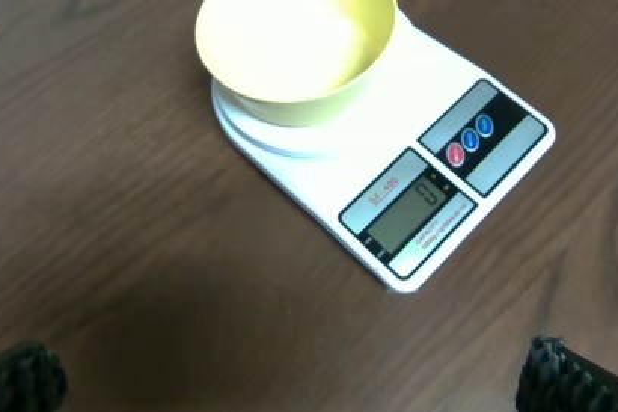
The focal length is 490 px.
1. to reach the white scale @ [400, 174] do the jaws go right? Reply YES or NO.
YES
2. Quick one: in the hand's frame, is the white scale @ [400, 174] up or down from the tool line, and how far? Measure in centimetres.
Down by 4.7 cm
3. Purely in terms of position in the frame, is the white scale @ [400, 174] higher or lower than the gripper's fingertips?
Higher
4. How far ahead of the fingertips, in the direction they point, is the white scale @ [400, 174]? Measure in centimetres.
About 20.8 cm
